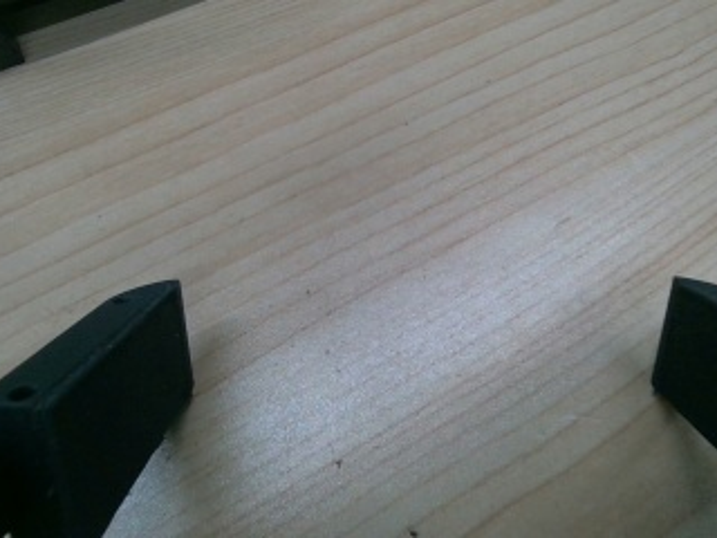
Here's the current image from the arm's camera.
[request] Estimate depth: the spot at (366, 77).
[1] 118 mm
[2] 171 mm
[reply] [1]
[request] Okay, how far behind the spot at (397, 308) does the spot at (200, 86) sit?
[1] 78 mm
[2] 47 mm
[3] 28 mm
[4] 129 mm
[reply] [3]
[request] Measure how far the spot at (366, 77) and the spot at (312, 328) are from each other.
[1] 31 mm
[2] 65 mm
[3] 45 mm
[reply] [2]
[request] Tell me the distance from the camera to the spot at (397, 321).
[1] 150 mm
[2] 428 mm
[3] 89 mm
[4] 253 mm
[reply] [3]
[request] camera to the spot at (312, 328) distance pls
[1] 88 mm
[2] 62 mm
[reply] [1]
